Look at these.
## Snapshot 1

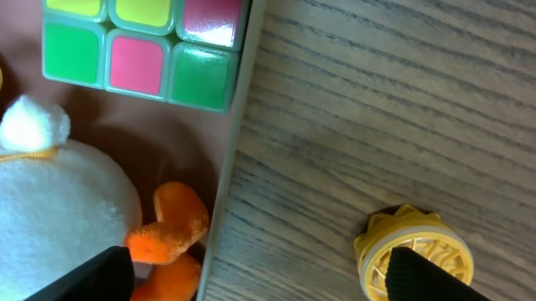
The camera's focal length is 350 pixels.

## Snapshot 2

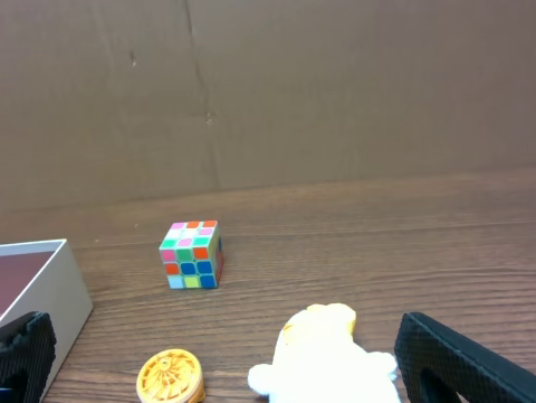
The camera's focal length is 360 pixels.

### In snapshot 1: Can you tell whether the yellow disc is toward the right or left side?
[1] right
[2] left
1

